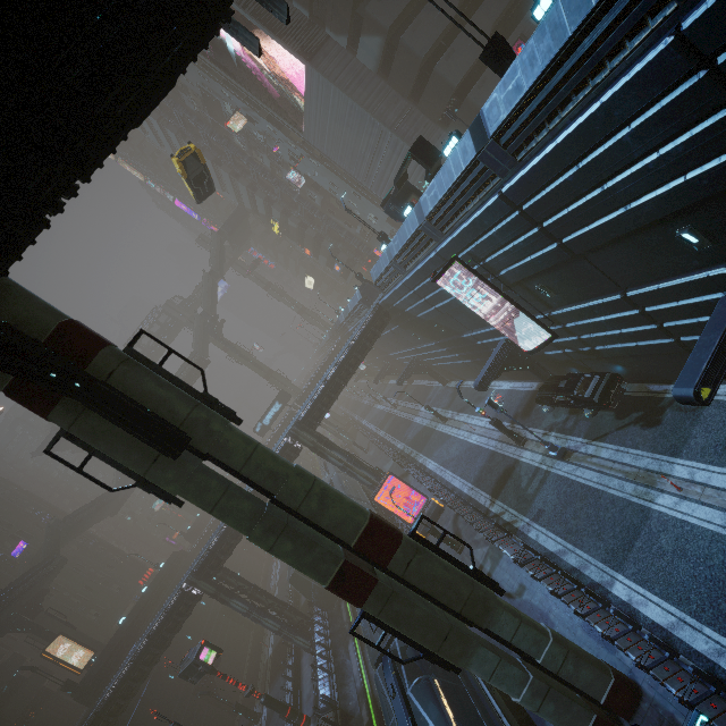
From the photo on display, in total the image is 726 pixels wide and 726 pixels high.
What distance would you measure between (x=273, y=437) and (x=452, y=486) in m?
37.5

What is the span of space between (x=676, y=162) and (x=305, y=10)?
3156 centimetres

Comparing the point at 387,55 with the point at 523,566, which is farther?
the point at 387,55

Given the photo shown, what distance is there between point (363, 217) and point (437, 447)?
1208 inches

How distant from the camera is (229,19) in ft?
28.5

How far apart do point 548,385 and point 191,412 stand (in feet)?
65.1

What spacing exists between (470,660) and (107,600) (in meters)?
62.4

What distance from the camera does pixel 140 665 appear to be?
26.9m

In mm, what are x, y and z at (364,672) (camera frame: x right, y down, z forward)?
(113, 20557, 24141)

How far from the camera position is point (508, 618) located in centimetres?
1032

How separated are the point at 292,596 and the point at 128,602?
108ft

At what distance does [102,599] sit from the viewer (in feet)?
168

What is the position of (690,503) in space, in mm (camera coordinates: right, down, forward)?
(11734, 5023, 13016)

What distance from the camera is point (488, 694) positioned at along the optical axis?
13.0 meters

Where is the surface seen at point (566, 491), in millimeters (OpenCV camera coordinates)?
(10027, 6340, 17875)

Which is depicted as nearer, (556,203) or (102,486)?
(102,486)

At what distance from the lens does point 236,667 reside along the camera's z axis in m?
40.5

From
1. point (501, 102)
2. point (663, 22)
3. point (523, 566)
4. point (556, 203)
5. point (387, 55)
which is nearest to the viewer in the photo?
point (663, 22)

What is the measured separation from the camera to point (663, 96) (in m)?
7.91

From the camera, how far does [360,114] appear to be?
2938 cm

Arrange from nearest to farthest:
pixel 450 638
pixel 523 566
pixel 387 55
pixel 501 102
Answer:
1. pixel 450 638
2. pixel 501 102
3. pixel 523 566
4. pixel 387 55

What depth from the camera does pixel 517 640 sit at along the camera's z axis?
10.3 m

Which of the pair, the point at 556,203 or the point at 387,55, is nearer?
the point at 556,203
